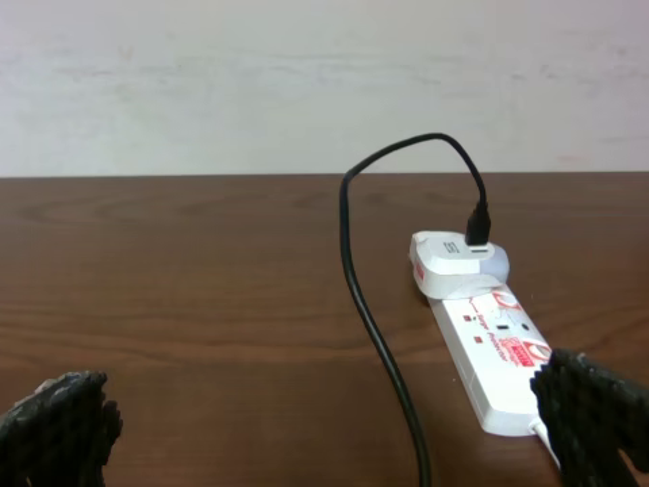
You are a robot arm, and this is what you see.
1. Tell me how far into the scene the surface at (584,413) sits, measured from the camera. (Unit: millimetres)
The surface at (584,413) sits about 79 mm away.
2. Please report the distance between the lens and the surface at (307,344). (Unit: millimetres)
Roughly 338 mm from the viewpoint.
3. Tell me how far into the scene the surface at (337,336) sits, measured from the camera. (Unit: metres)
Estimated at 0.346 m.
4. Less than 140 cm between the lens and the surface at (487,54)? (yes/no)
Yes.
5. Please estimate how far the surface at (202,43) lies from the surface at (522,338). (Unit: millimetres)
That's roughly 473 mm.
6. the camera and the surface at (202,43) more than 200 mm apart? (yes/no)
Yes.
